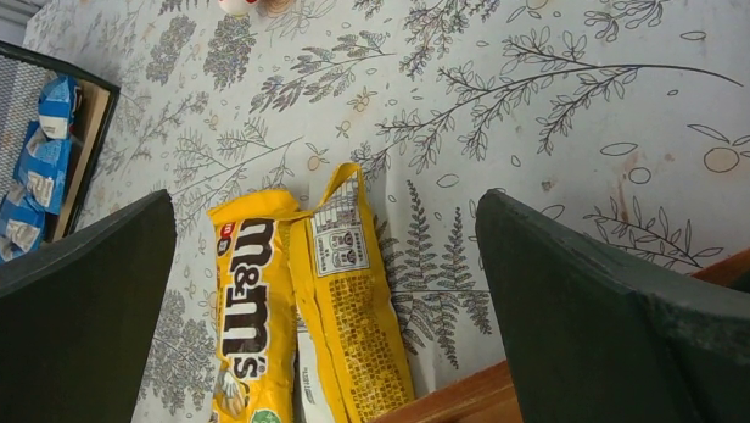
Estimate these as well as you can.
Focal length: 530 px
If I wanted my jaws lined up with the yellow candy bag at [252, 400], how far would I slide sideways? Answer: Left by 34 millimeters
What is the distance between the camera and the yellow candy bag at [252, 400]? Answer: 240 millimeters
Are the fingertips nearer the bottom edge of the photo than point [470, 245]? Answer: No
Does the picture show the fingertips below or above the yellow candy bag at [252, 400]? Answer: Above
